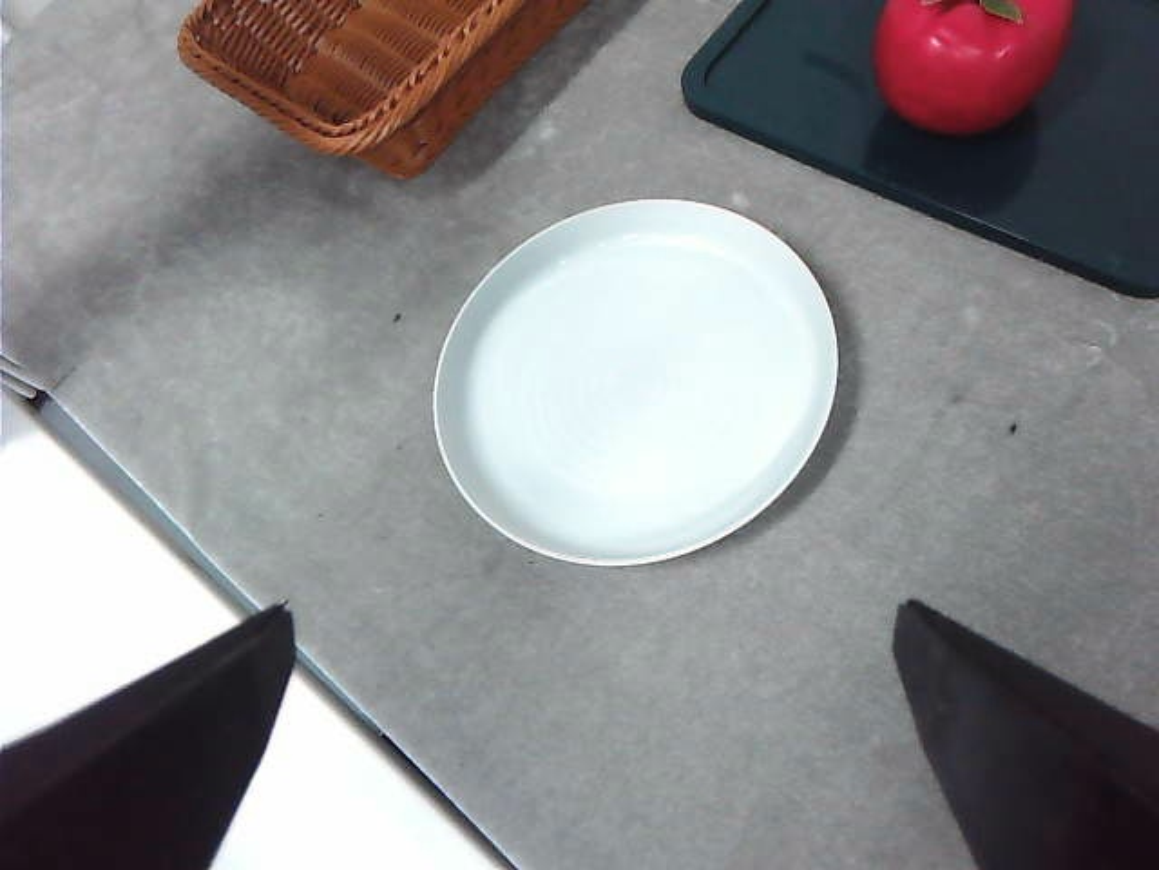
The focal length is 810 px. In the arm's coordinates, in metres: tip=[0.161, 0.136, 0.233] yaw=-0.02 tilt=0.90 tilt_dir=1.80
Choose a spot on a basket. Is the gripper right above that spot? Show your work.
Basket: at (444, 49)
Going straight down, the gripper lands at: (760, 776)
Error right in the picture ≈ -0.119 m
Error up in the picture ≈ 0.334 m
Picture right, in the arm's axes = (cos(yaw), sin(yaw)) = (cos(-0.02), sin(-0.02)) = (1.000, -0.020)
Picture up, in the arm's axes = (-sin(yaw), cos(yaw)) = (0.020, 1.000)
Move = error right × picture right + error up × picture up = -0.119 × (1.000, -0.020) + 0.334 × (0.020, 1.000) = (-0.112, 0.336) m
New position = tip + move = (0.161, 0.136) + (-0.112, 0.336) = (0.049, 0.472) m
Length of the move = √((-0.112)² + 0.336²) = 0.354 m
Lined up (within 0.02 m)? 0.354 ≥ 0.02, so no
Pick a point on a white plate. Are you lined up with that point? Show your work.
White plate: at (638, 372)
Going straight down, the gripper lands at: (760, 776)
Error right in the picture ≈ -0.038 m
Error up in the picture ≈ 0.173 m
Picture right, in the arm's axes = (cos(yaw), sin(yaw)) = (cos(-0.02), sin(-0.02)) = (1.000, -0.020)
Picture up, in the arm's axes = (-sin(yaw), cos(yaw)) = (0.020, 1.000)
Move = error right × picture right + error up × picture up = -0.038 × (1.000, -0.020) + 0.173 × (0.020, 1.000) = (-0.035, 0.174) m
New position = tip + move = (0.161, 0.136) + (-0.035, 0.174) = (0.126, 0.310) m
Length of the move = √((-0.035)² + 0.174²) = 0.177 m
Lined up (within 0.02 m)? 0.177 ≥ 0.02, so no
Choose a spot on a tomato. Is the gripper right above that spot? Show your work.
Tomato: at (964, 64)
Going straight down, the gripper lands at: (760, 776)
Error right in the picture ≈ 0.115 m
Error up in the picture ≈ 0.266 m
Picture right, in the arm's axes = (cos(yaw), sin(yaw)) = (cos(-0.02), sin(-0.02)) = (1.000, -0.020)
Picture up, in the arm's axes = (-sin(yaw), cos(yaw)) = (0.020, 1.000)
Move = error right × picture right + error up × picture up = 0.115 × (1.000, -0.020) + 0.266 × (0.020, 1.000) = (0.120, 0.264) m
New position = tip + move = (0.161, 0.136) + (0.120, 0.264) = (0.281, 0.400) m
Length of the move = √(0.120² + 0.264²) = 0.290 m
Lined up (within 0.02 m)? 0.290 ≥ 0.02, so no
